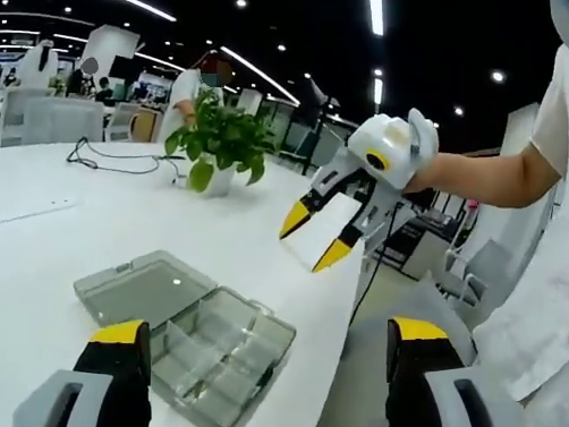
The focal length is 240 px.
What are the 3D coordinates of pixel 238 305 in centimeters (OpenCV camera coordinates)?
(-5.8, 11.8, 28.6)

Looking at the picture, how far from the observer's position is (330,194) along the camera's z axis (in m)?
0.27

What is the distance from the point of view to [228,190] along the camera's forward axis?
838mm

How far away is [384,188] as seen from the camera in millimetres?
255

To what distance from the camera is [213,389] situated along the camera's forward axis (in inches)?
7.52

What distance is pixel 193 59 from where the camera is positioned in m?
4.32

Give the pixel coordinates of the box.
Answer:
(188, 333)

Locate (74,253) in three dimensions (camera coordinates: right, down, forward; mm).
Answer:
(-322, 60, 258)

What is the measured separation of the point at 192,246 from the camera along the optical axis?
431 mm

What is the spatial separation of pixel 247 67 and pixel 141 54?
2.55 metres

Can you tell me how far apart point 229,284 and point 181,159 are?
2.721ft

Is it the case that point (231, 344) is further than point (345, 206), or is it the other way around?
point (345, 206)

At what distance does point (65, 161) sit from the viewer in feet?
1.69

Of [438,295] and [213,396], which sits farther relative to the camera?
[438,295]

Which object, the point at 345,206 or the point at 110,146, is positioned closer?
the point at 110,146

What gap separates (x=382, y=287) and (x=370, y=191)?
2242 mm

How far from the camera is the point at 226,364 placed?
0.750 feet

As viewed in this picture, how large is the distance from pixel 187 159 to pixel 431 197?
128.71 inches
